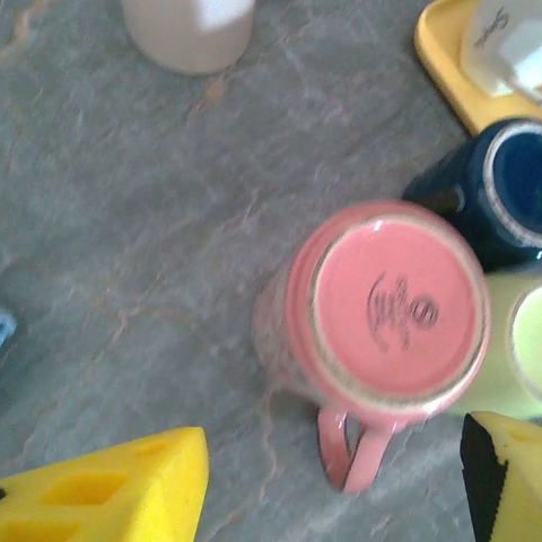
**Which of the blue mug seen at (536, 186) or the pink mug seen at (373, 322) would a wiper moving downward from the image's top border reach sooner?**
the blue mug

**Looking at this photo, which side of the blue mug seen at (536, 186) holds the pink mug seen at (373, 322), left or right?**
left

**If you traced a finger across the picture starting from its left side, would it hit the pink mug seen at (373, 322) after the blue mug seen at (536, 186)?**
no

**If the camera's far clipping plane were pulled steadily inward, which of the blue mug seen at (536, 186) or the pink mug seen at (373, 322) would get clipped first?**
the blue mug

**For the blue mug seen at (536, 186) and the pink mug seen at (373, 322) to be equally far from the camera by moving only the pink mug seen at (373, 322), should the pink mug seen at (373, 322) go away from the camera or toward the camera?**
away from the camera

